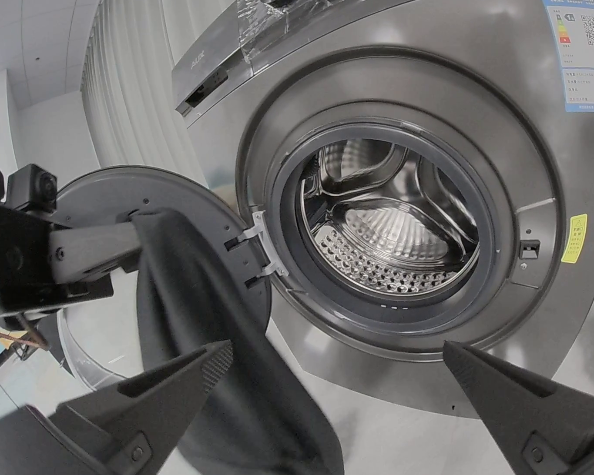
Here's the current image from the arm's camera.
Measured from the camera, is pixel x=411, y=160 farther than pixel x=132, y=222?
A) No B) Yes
B
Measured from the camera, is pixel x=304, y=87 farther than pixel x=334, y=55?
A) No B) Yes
B
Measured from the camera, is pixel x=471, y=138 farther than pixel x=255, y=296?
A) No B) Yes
A
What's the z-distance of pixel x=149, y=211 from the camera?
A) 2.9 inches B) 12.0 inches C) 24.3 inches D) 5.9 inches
B
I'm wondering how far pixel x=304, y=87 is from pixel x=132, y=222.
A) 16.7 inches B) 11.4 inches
B
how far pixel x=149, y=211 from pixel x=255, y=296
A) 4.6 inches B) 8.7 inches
B
